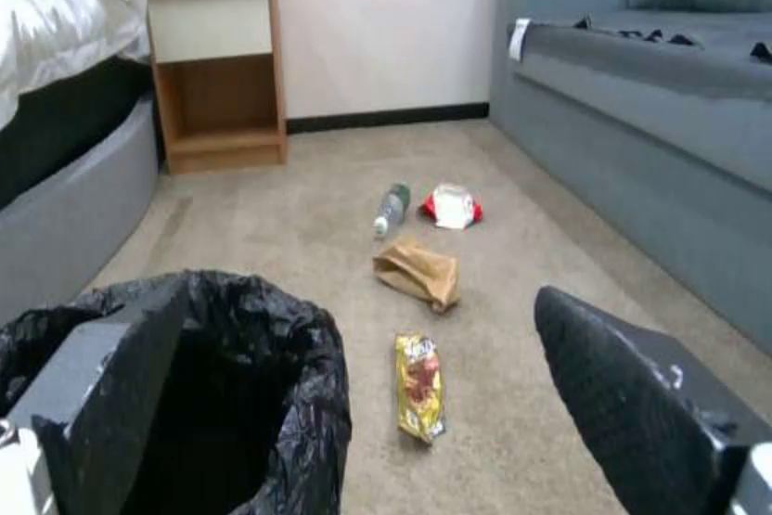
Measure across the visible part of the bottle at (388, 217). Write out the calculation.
Physical size ≈ 13.9 cm
Endpoints: (381, 238), (402, 184)
Apparent size = √((402 - 381)² + (238 - 184)²) = 58 px
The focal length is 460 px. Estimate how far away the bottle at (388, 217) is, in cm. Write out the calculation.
Depth = focal length × physical size / apparent size = 460 × 13.9 / 58 = 110.2 cm
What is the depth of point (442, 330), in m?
0.802
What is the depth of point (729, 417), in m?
0.080
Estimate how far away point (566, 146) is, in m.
1.236
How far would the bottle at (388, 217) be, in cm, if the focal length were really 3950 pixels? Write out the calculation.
Depth = focal length × physical size / apparent size = 3950 × 13.9 / 58 = 946.6 cm
